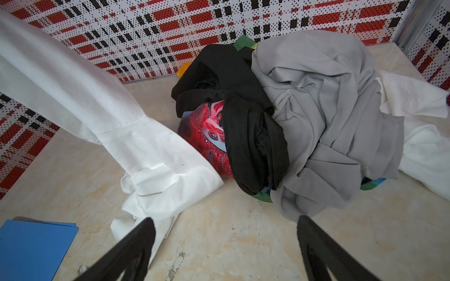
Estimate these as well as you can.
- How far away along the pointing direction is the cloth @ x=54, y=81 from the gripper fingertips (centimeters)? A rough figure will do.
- Approx. 11 centimeters
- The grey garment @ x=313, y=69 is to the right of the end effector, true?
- Yes
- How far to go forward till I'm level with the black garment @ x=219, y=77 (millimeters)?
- Approx. 258 millimeters
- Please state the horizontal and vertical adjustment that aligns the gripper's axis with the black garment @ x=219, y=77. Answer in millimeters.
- 12 millimeters to the left / 47 millimeters up
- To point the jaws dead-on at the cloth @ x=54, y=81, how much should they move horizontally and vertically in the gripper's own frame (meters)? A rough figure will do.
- 0.18 meters to the left / 0.06 meters up
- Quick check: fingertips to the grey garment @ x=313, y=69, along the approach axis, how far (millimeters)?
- Approx. 174 millimeters
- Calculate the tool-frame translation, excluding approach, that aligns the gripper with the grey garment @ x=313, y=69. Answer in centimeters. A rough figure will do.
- 12 centimeters to the right / 7 centimeters up
